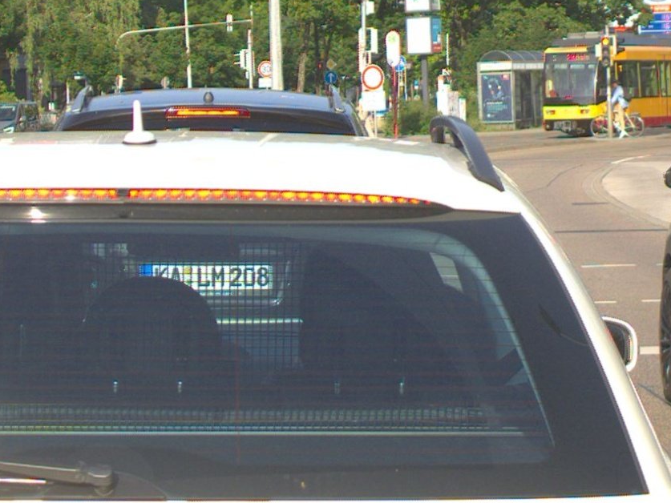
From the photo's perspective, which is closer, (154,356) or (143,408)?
(143,408)

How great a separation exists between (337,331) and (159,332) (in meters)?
0.24

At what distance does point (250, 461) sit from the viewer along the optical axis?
3.55m

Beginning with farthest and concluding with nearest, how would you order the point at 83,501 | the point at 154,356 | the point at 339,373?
the point at 154,356 > the point at 339,373 > the point at 83,501

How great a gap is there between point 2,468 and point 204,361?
28 cm

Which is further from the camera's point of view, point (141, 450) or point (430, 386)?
point (430, 386)

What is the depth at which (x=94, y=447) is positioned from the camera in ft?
11.2

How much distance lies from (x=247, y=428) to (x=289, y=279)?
242 mm

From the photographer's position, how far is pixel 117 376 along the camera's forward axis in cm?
358

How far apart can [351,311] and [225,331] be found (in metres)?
0.19

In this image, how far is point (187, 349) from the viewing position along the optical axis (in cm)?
410

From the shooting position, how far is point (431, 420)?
339 cm

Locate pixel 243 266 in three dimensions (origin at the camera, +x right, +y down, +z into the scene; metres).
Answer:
(-0.12, 0.02, 3.67)

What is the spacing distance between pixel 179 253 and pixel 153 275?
0.20 ft

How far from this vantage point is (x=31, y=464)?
3.46 metres

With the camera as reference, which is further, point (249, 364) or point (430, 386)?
point (430, 386)

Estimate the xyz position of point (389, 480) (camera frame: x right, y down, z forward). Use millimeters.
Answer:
(65, 279, 3374)

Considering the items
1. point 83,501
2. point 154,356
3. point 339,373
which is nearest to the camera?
point 83,501

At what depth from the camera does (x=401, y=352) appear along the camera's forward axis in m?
3.56

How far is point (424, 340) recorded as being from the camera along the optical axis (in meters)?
3.52

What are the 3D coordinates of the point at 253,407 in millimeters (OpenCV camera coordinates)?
(-102, 193, 3443)

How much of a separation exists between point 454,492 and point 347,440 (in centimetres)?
41

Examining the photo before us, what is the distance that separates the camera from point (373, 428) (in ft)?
12.0
